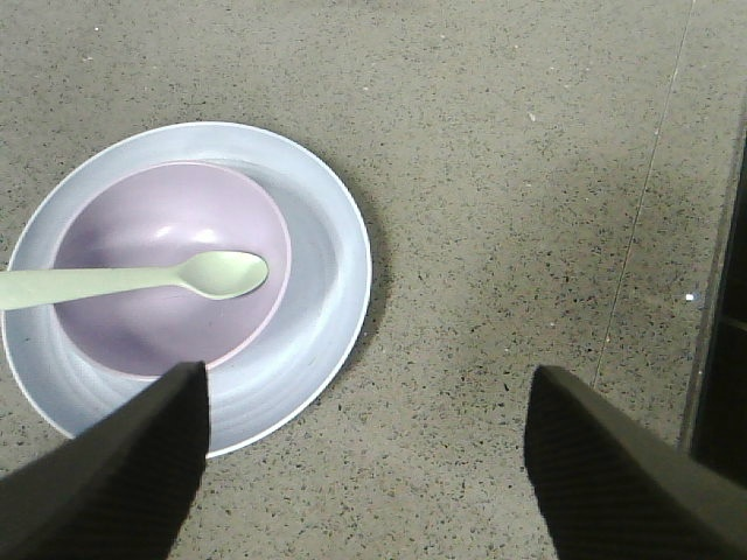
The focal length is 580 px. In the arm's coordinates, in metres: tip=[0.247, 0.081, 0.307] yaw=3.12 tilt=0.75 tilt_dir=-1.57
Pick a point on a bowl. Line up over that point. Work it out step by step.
Bowl: pixel (169, 212)
Spot straight below the gripper: (371, 462)
Gap right in the picture: about -0.130 m
Gap up in the picture: about 0.149 m
Picture right, in the arm's axes = (cos(yaw), sin(yaw)) = (cos(3.12), sin(3.12)) = (-1.000, 0.022)
Picture up, in the arm's axes = (-sin(yaw), cos(yaw)) = (-0.022, -1.000)
Move = gap right * picture right + gap up * picture up = -0.130 * (-1.000, 0.022) + 0.149 * (-0.022, -1.000) = (0.127, -0.152) m
Target = tip + move = (0.247, 0.081) + (0.127, -0.152) = (0.374, -0.071) m
Length of the move = sqrt(0.127^2 + (-0.152)^2) = 0.198 m
Lined up before the move (within 0.02 m)? 0.198 >= 0.02, so no
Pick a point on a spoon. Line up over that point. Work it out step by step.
Spoon: pixel (218, 274)
Spot straight below the gripper: (371, 462)
Gap right in the picture: about -0.095 m
Gap up in the picture: about 0.108 m
Picture right, in the arm's axes = (cos(yaw), sin(yaw)) = (cos(3.12), sin(3.12)) = (-1.000, 0.022)
Picture up, in the arm's axes = (-sin(yaw), cos(yaw)) = (-0.022, -1.000)
Move = gap right * picture right + gap up * picture up = -0.095 * (-1.000, 0.022) + 0.108 * (-0.022, -1.000) = (0.093, -0.110) m
Target = tip + move = (0.247, 0.081) + (0.093, -0.110) = (0.340, -0.029) m
Length of the move = sqrt(0.093^2 + (-0.110)^2) = 0.144 m
Lined up before the move (within 0.02 m)? 0.144 >= 0.02, so no
